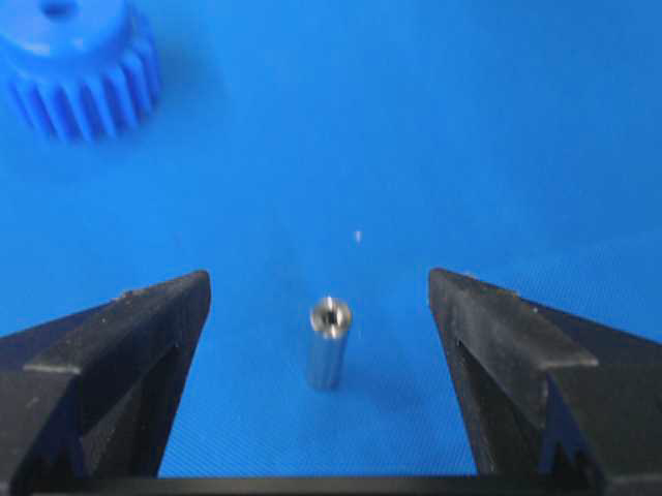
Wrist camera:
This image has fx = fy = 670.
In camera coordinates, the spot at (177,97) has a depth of 300 mm.
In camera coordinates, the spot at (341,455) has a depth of 220 mm.
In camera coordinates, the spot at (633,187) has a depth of 283 mm.
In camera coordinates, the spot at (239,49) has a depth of 319 mm.
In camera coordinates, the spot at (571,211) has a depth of 275 mm.
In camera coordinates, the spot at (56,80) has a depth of 254 mm.
